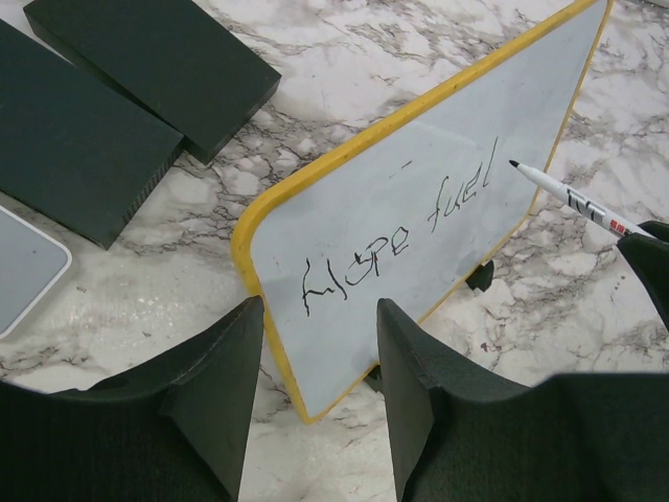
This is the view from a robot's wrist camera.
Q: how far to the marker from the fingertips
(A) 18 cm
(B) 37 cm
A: A
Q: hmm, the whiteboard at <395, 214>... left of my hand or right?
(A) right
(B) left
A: A
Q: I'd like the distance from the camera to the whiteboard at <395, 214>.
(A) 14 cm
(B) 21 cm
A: B
